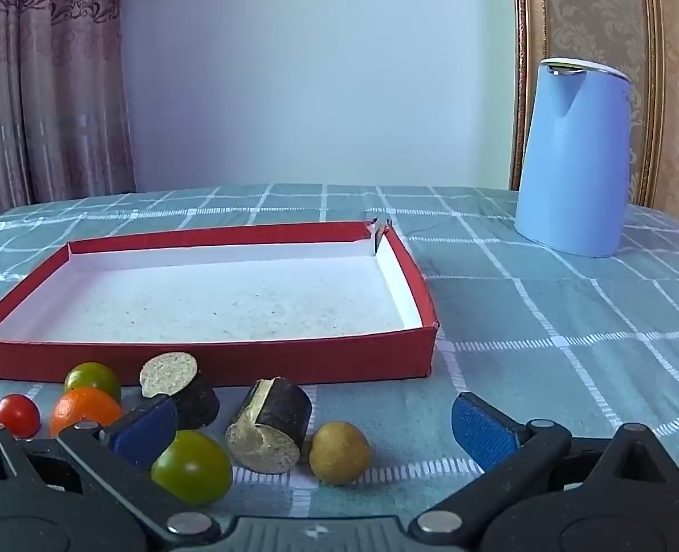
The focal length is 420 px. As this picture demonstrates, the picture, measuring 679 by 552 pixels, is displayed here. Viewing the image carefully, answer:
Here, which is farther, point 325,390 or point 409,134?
point 409,134

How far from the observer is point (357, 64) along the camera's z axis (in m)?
1.070

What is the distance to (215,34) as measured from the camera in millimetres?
1105

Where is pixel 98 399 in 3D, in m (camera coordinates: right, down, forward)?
(-0.108, 0.055, 0.164)

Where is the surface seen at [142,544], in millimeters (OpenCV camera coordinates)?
(-27, 37, 46)

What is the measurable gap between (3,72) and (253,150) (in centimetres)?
78.2

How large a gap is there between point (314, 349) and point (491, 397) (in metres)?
0.107

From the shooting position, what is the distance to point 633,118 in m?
0.824

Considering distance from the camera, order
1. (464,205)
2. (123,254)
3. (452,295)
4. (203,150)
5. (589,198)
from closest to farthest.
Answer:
(452,295) < (123,254) < (589,198) < (464,205) < (203,150)

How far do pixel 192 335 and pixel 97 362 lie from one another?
0.078 m

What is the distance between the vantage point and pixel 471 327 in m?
0.301

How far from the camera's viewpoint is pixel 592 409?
0.213m

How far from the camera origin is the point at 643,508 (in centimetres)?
4.9

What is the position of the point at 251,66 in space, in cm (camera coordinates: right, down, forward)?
(-25.1, -61.9, 113.0)

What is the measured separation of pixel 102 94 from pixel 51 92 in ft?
0.949

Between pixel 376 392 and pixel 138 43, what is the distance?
142.1 centimetres

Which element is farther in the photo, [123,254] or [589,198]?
[589,198]

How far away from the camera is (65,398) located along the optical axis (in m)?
0.160

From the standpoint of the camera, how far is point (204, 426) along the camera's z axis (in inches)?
8.12

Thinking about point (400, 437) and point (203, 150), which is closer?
point (400, 437)

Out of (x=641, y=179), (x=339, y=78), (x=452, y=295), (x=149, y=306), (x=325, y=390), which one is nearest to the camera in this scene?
(x=325, y=390)

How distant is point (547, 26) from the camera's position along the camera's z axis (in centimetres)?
80.3

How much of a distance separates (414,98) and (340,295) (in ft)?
2.973
